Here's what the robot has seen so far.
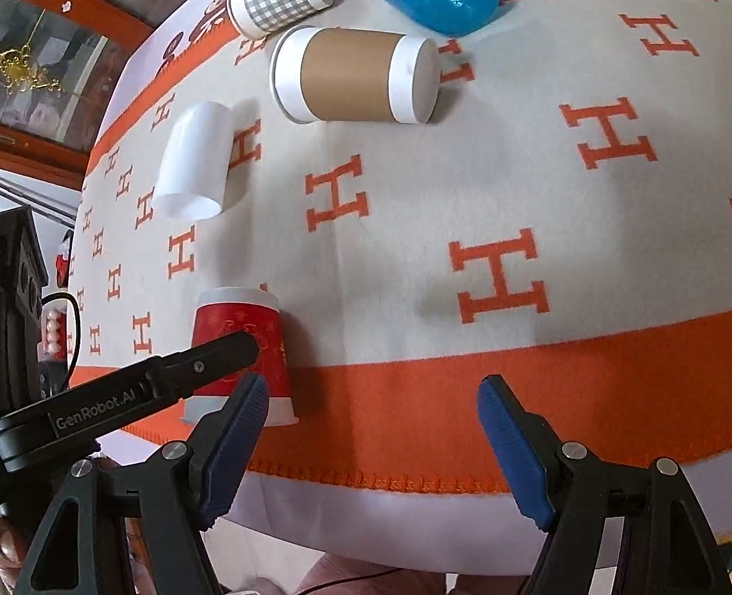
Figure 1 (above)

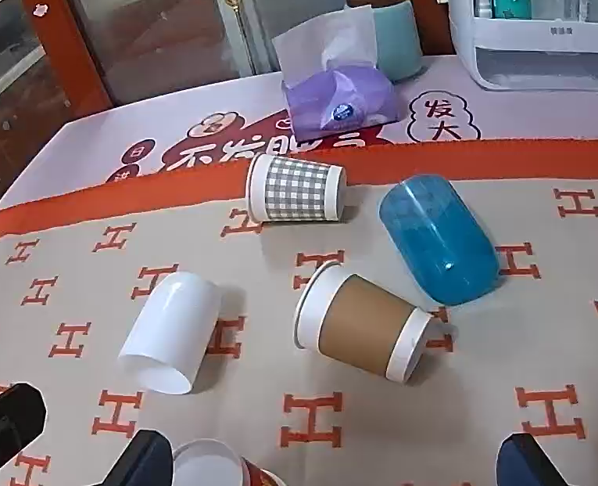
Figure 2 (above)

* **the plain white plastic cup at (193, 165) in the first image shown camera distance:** 23.5 cm
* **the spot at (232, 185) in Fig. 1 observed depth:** 27.8 cm
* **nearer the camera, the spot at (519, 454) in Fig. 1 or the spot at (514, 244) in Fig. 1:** the spot at (519, 454) in Fig. 1
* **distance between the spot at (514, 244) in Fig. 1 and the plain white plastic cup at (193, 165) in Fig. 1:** 23.3 cm
